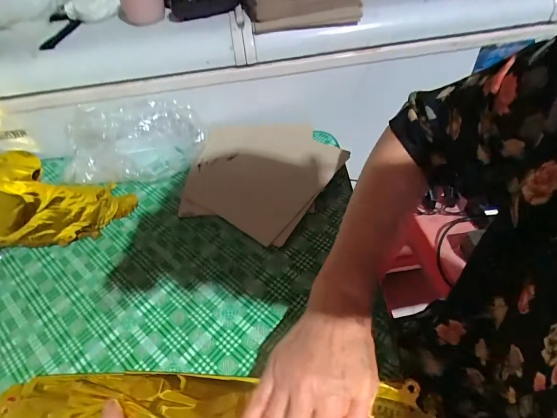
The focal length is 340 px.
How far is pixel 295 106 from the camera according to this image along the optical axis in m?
0.61

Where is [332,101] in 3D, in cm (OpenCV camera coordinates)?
(9.8, -19.4, 61.1)

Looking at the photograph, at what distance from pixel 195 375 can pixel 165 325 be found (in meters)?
0.07

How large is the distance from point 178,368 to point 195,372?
1.8cm

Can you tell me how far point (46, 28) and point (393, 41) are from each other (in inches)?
22.84

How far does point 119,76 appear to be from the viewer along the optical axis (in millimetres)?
512

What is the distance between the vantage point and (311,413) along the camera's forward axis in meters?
0.27

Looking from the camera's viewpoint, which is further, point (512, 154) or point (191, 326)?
point (191, 326)

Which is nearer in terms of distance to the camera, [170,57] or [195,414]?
[195,414]

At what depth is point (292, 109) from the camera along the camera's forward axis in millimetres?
621

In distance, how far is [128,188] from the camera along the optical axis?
0.52m

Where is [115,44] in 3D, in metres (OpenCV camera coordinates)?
(-0.248, -0.250, 0.511)

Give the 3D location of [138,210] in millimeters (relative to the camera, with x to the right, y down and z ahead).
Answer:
(-202, 2, 485)

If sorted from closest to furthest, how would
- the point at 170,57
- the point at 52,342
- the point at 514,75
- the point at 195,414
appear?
the point at 514,75 → the point at 195,414 → the point at 52,342 → the point at 170,57

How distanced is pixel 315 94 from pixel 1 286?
53.6 cm

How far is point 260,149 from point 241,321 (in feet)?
0.91

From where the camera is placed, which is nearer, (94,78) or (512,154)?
(512,154)

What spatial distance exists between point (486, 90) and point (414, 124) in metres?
0.07

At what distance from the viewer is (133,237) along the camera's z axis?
17.96 inches

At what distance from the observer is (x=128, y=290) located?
403 mm

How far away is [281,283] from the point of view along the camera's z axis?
0.40m

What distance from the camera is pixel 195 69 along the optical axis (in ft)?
1.73

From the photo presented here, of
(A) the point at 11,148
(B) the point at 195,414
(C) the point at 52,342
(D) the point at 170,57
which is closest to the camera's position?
(B) the point at 195,414
